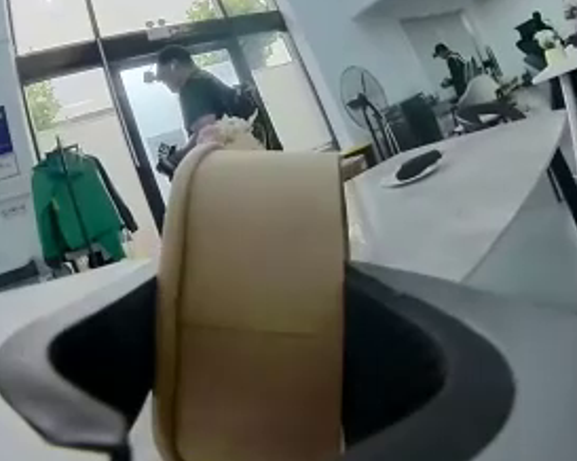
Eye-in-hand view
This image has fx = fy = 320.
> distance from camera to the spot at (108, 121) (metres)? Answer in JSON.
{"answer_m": 2.75}
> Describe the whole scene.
The view is tilted and shows a bright indoor room with white tables, glass doors and clothes hanging on a rack. Dark gripper jaws are in the foreground around a tan object. A person in a cap stands near the doors, and others are further back in the room.
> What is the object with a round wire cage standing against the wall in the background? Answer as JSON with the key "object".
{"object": "fan"}
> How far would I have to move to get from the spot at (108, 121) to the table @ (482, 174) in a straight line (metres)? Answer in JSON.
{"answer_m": 3.19}
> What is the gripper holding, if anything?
A tan, paper-like round container
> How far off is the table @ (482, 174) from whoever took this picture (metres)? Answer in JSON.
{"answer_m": 0.56}
